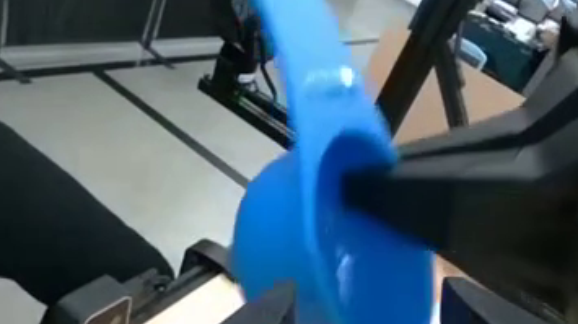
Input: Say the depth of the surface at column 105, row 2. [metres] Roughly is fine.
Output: Approx. 2.5 metres
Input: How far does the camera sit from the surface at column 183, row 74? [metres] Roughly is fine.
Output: Approx. 2.8 metres
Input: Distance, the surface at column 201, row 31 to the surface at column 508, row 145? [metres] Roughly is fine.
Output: Approx. 3.2 metres
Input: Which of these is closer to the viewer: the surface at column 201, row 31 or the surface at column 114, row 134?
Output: The surface at column 114, row 134
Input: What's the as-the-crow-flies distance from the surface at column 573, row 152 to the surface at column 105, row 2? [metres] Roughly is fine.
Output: Approx. 2.6 metres
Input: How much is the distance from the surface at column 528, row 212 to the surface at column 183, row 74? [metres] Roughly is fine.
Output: Approx. 2.8 metres
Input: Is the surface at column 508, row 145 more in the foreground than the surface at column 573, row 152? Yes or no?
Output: No
